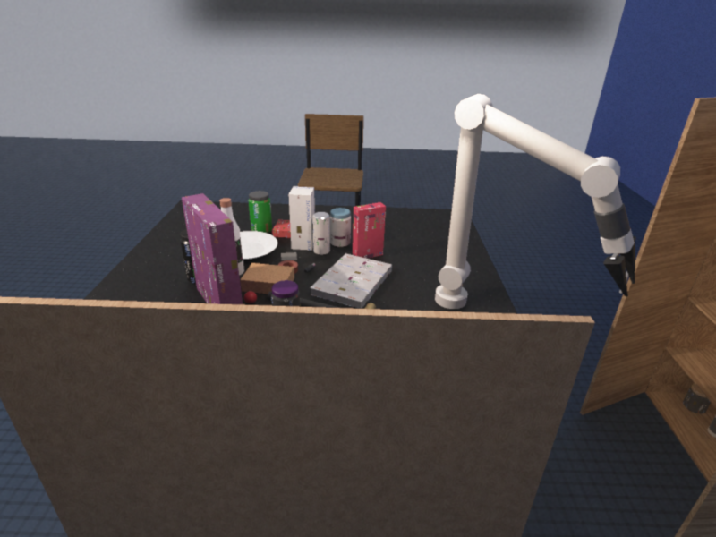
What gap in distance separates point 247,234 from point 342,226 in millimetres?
337

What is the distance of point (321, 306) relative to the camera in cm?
121.1

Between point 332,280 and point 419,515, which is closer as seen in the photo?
point 419,515

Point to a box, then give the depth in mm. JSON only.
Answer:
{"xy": [302, 217], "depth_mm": 1484}

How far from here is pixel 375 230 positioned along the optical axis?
1.462 metres

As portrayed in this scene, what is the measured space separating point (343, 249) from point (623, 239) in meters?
0.848

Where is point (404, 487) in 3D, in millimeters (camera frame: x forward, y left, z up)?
(1107, -111, -526)

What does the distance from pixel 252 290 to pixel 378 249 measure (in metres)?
0.433

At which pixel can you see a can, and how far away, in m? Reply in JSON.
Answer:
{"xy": [321, 233], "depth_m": 1.467}

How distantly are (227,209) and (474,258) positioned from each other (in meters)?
0.796

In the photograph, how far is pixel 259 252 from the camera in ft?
4.939

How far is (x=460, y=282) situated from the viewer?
1.207 metres

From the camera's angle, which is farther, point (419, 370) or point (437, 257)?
point (437, 257)

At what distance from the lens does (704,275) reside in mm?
1816

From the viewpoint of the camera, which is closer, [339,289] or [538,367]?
[538,367]

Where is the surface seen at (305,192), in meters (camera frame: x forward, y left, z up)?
(1.459, 0.166, 0.240)

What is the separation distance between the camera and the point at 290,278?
133.1 centimetres

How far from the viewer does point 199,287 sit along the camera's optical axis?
1285 millimetres

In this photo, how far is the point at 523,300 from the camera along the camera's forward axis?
2.784 metres
